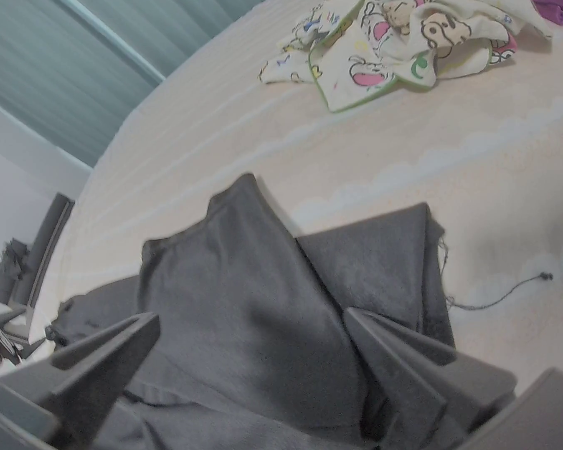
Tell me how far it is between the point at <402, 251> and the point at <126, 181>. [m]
0.51
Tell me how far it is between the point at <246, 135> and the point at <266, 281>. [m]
0.16
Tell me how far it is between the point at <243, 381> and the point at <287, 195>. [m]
0.12
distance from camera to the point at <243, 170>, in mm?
195
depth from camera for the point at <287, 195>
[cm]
16
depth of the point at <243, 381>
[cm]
11
